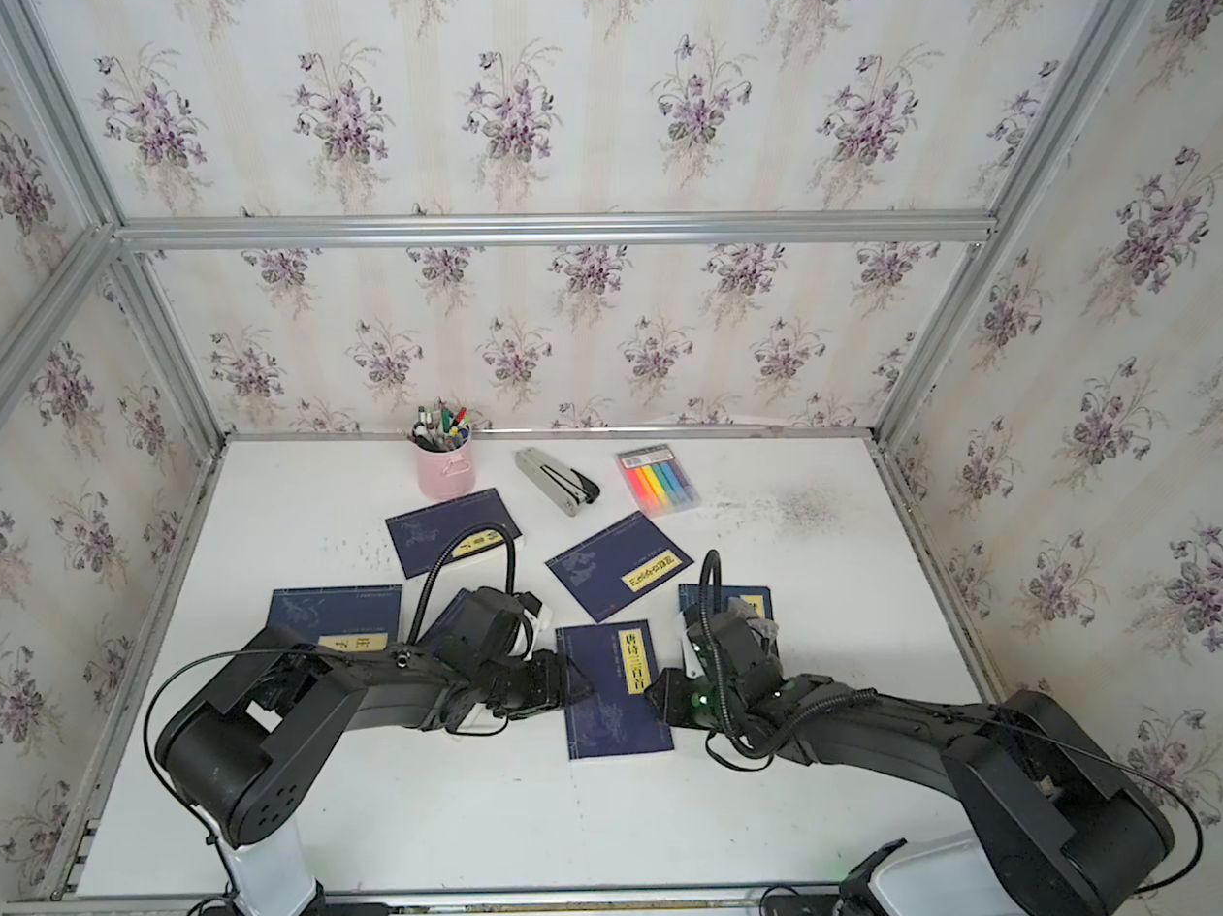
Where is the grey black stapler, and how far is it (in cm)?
(562, 486), 113.5 cm
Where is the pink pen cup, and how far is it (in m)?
(443, 475), 1.080 m
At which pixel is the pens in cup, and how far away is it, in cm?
(437, 429), 109.4 cm
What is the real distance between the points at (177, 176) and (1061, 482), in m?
1.208
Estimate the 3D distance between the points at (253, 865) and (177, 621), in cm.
55.6
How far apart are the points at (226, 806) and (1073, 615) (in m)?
0.976
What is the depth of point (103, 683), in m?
0.967
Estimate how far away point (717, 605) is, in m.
0.836
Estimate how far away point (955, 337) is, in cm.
109.4
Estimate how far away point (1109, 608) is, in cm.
83.7
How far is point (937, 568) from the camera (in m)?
1.119
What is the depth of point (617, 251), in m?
1.046
